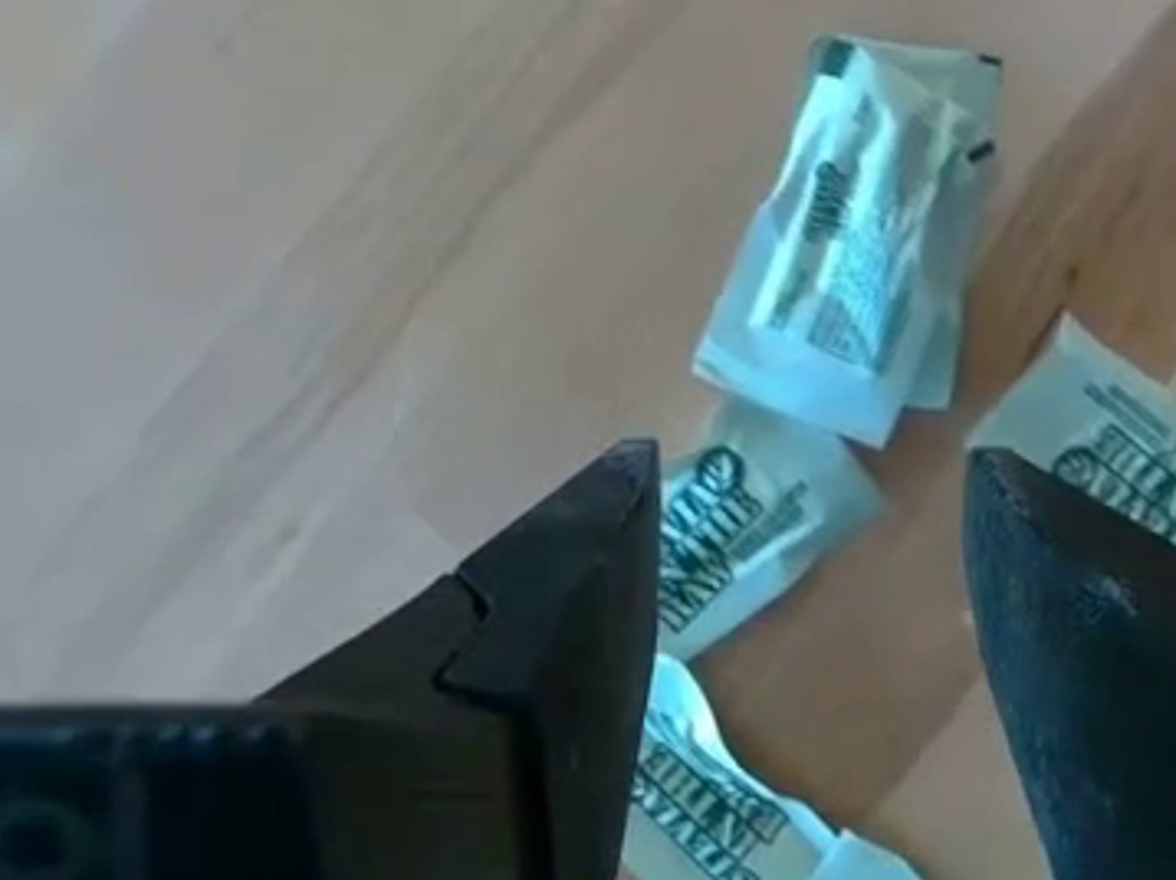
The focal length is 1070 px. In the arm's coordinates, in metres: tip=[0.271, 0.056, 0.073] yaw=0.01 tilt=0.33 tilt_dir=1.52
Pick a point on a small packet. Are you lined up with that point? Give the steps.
Small packet: at (770, 494)
Where the gripper would land: (783, 424)
Offset right in the image ≈ -0.002 m
Offset up in the image ≈ -0.012 m
Image right, in the arm's axes = (cos(yaw), sin(yaw)) = (cos(0.01), sin(0.01)) = (1.000, 0.010)
Image up, in the arm's axes = (-sin(yaw), cos(yaw)) = (-0.010, 1.000)
Move = offset right × image right + offset up × image up = -0.002 × (1.000, 0.010) + (-0.012) × (-0.010, 1.000) = (-0.002, -0.012) m
Target = tip + move = (0.271, 0.056) + (-0.002, -0.012) = (0.269, 0.044) m
Length of the move = √((-0.002)² + (-0.012)²) = 0.012 m
Lined up (within 0.02 m)? 0.012 < 0.02, so yes
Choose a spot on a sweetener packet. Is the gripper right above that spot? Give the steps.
Sweetener packet: at (727, 838)
Where the gripper would land: (783, 424)
Offset right in the image ≈ -0.010 m
Offset up in the image ≈ -0.077 m
Image right, in the arm's axes = (cos(yaw), sin(yaw)) = (cos(0.01), sin(0.01)) = (1.000, 0.010)
Image up, in the arm's axes = (-sin(yaw), cos(yaw)) = (-0.010, 1.000)
Move = offset right × image right + offset up × image up = -0.010 × (1.000, 0.010) + (-0.077) × (-0.010, 1.000) = (-0.009, -0.077) m
Target = tip + move = (0.271, 0.056) + (-0.009, -0.077) = (0.262, -0.021) m
Length of the move = √((-0.009)² + (-0.077)²) = 0.078 m
Lined up (within 0.02 m)? 0.078 ≥ 0.02, so no
